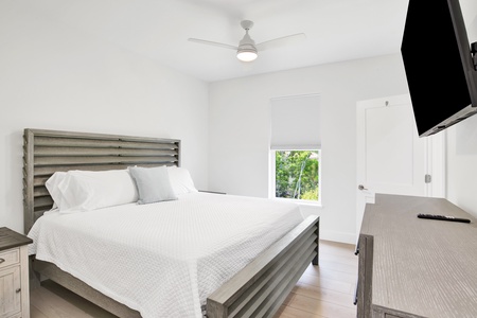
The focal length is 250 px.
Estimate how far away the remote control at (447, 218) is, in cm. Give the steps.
Edges: (416, 215), (470, 220)
Real span across the view ≈ 28.1 cm
Span in the image = √((470 − 416)² + (220 − 215)²) = 54 px
Depth = focal length × real span ÷ span in the image = 250 × 28.1 ÷ 54 = 130.1 cm
